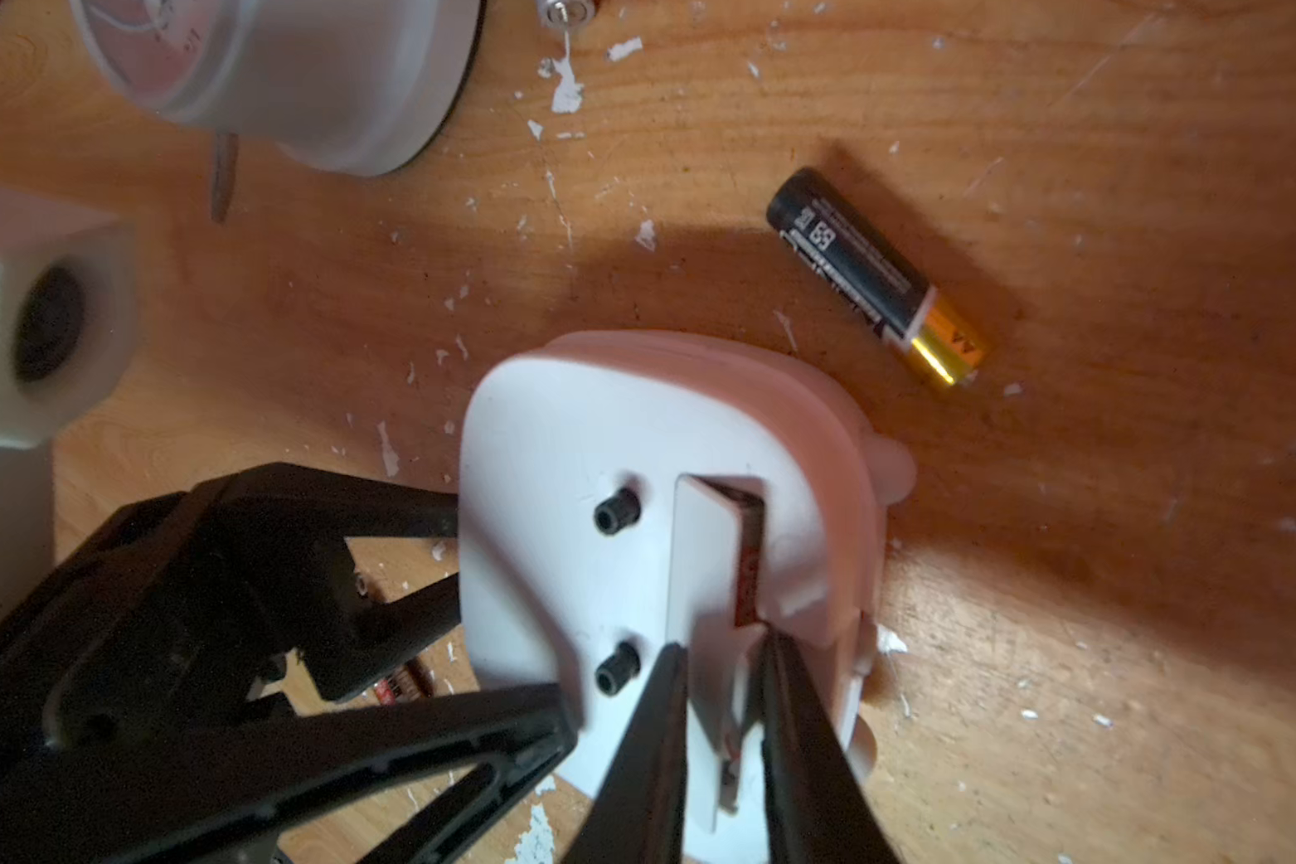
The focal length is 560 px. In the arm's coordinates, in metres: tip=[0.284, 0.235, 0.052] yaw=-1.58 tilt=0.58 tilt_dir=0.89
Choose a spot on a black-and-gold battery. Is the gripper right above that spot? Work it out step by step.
Black-and-gold battery: at (815, 219)
Spot straight below the gripper: (732, 672)
Gap right in the image ~ 0.004 m
Gap up in the image ~ 0.073 m
Image right, in the arm's axes = (cos(yaw), sin(yaw)) = (cos(-1.58), sin(-1.58)) = (-0.009, -1.000)
Image up, in the arm's axes = (-sin(yaw), cos(yaw)) = (1.000, -0.009)
Move = gap right * image right + gap up * image up = 0.004 * (-0.009, -1.000) + 0.073 * (1.000, -0.009) = (0.073, -0.005) m
Target = tip + move = (0.284, 0.235) + (0.073, -0.005) = (0.357, 0.230) m
Distance to move = sqrt(0.073**2 + (-0.005)**2) = 0.073 m
Lined up (within 0.02 m)? 0.073 >= 0.02, so no
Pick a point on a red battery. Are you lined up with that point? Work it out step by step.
Red battery: at (566, 8)
Spot straight below the gripper: (732, 672)
Gap right in the image ~ -0.061 m
Gap up in the image ~ 0.123 m
Image right, in the arm's axes = (cos(yaw), sin(yaw)) = (cos(-1.58), sin(-1.58)) = (-0.009, -1.000)
Image up, in the arm's axes = (-sin(yaw), cos(yaw)) = (1.000, -0.009)
Move = gap right * image right + gap up * image up = -0.061 * (-0.009, -1.000) + 0.123 * (1.000, -0.009) = (0.124, 0.060) m
Target = tip + move = (0.284, 0.235) + (0.124, 0.060) = (0.408, 0.295) m
Distance to move = sqrt(0.124**2 + 0.060**2) = 0.138 m
Lined up (within 0.02 m)? 0.138 >= 0.02, so no
